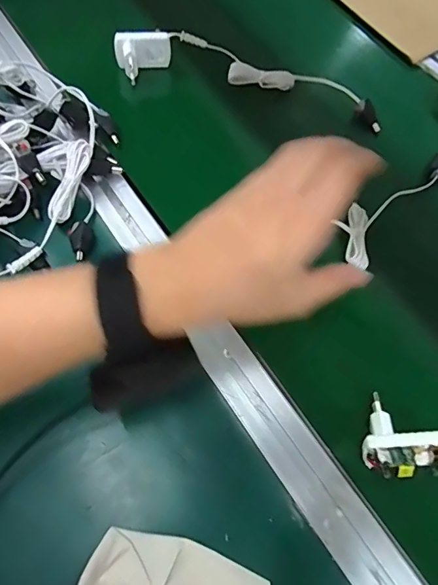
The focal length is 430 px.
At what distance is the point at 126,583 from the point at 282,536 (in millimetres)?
115

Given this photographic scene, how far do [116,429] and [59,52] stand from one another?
674 mm

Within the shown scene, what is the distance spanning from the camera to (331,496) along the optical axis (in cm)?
31.4

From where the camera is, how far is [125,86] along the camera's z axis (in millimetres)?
521

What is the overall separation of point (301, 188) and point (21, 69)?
0.351 meters

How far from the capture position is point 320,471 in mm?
323

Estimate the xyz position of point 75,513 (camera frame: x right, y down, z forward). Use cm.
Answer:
(-10.3, 15.9, 31.0)

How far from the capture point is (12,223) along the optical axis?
1.220ft

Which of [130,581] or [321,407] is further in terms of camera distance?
[321,407]

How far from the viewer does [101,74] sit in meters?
0.719

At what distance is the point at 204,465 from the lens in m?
0.339

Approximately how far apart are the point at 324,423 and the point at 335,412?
0.018m

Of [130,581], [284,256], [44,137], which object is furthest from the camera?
[44,137]

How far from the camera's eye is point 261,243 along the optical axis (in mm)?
243

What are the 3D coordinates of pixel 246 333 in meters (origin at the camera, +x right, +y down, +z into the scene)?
(0.034, 0.051, 0.537)

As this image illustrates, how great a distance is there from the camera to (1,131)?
1.218 feet

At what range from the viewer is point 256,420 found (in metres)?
0.333

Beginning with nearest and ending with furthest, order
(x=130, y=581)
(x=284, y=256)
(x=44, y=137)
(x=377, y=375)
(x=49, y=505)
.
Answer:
(x=284, y=256), (x=130, y=581), (x=49, y=505), (x=44, y=137), (x=377, y=375)

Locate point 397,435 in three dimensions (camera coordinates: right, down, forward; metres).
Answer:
(0.125, 0.100, 0.300)

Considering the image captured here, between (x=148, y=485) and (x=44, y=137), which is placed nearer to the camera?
(x=148, y=485)

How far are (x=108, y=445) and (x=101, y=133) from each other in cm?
30.8

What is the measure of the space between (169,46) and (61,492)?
461 millimetres

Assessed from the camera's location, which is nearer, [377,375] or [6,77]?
[6,77]
